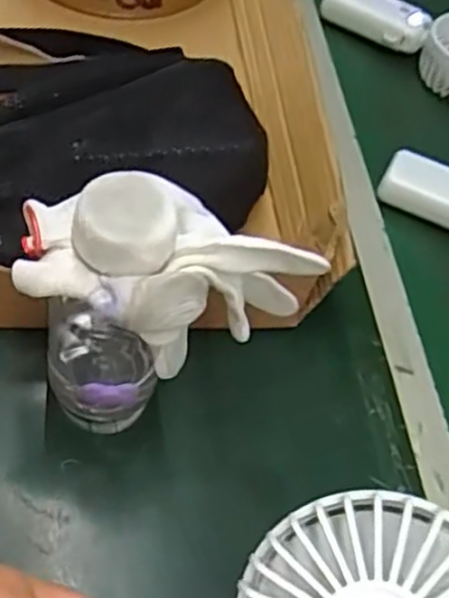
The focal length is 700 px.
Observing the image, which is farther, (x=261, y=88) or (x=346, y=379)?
(x=261, y=88)

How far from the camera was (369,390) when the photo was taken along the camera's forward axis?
0.442 m

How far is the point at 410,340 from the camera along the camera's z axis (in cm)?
47.3

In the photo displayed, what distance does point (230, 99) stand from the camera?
472 mm

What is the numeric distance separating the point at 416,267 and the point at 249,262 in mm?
303

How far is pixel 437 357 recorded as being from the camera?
579mm

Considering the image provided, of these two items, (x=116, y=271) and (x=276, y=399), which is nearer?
(x=116, y=271)

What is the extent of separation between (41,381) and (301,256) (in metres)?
0.180

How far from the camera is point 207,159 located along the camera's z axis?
460 millimetres

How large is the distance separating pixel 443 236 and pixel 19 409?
351mm

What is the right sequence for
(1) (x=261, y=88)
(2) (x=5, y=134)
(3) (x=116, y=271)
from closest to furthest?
(3) (x=116, y=271)
(2) (x=5, y=134)
(1) (x=261, y=88)

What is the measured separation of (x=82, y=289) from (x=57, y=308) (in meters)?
0.084

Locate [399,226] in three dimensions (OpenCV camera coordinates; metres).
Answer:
(0.132, -0.053, 0.570)

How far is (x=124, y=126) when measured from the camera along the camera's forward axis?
44.1 cm

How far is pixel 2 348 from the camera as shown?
40.4 cm

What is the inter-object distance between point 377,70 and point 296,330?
359mm

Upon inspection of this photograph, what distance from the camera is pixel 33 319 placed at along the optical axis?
406 mm

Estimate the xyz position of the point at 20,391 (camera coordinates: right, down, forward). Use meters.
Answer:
(-0.119, 0.053, 0.390)

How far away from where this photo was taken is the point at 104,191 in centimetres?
29.5

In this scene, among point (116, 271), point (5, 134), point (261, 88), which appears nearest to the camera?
point (116, 271)

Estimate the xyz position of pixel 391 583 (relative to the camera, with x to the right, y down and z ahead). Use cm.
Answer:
(4.7, 8.1, 19.9)

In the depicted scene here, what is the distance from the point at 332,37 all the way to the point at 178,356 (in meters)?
0.463
